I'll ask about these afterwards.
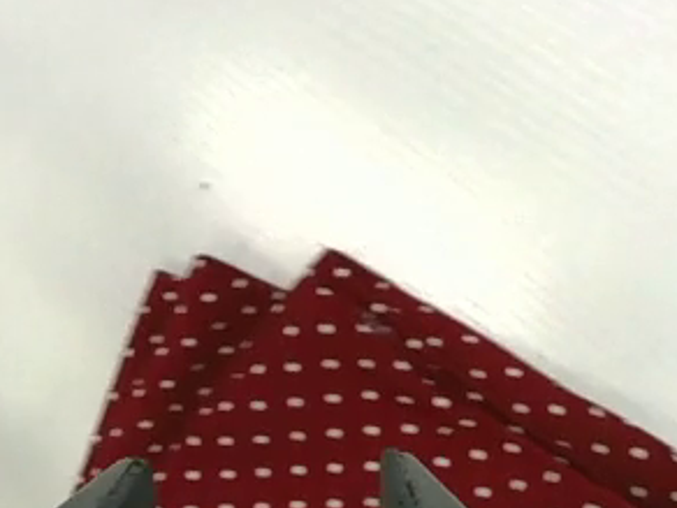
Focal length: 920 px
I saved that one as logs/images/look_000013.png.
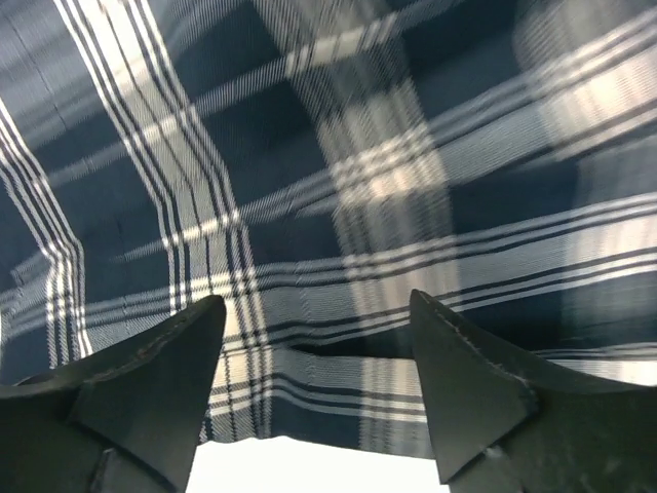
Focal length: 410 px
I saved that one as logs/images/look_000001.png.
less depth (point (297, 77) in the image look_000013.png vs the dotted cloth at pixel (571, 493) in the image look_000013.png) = The dotted cloth at pixel (571, 493) in the image look_000013.png.
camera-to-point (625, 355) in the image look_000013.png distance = 31.1 cm.
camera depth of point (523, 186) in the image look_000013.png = 33.0 cm.
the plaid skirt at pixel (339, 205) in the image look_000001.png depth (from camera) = 17.8 cm.
